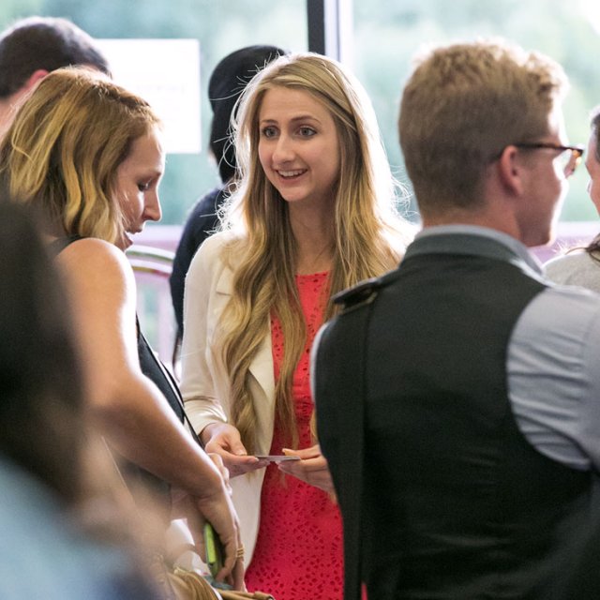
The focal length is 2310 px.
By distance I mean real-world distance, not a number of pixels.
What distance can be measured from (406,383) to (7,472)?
1213mm

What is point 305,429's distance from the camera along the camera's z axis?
5.00 metres

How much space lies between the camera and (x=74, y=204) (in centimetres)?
373

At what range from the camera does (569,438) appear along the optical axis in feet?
8.85

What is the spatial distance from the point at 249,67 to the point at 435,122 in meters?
3.75

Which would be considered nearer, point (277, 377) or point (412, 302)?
point (412, 302)

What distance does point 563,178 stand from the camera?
10.2ft

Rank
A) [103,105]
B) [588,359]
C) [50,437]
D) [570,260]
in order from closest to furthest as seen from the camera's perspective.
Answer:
[50,437], [588,359], [103,105], [570,260]

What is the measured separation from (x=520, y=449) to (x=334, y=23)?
23.5 ft

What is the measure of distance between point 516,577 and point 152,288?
7321 millimetres

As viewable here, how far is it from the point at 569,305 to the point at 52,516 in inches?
44.4

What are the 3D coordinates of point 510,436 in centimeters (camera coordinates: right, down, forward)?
(25, 16, 271)

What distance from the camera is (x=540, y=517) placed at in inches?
108

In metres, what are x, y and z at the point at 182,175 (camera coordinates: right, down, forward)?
(-0.55, -0.58, 10.78)

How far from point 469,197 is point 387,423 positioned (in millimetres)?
321

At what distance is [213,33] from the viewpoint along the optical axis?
10.2 meters

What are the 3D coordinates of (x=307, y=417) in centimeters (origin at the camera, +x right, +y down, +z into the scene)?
(2, 25, 500)

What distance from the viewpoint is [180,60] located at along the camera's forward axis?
33.0 ft

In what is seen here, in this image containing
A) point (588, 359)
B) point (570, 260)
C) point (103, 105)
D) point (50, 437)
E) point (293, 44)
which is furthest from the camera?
point (293, 44)

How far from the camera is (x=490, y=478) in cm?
273

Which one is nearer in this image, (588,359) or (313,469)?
(588,359)

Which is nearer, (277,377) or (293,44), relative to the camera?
(277,377)

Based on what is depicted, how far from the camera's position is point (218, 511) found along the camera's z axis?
12.4 feet
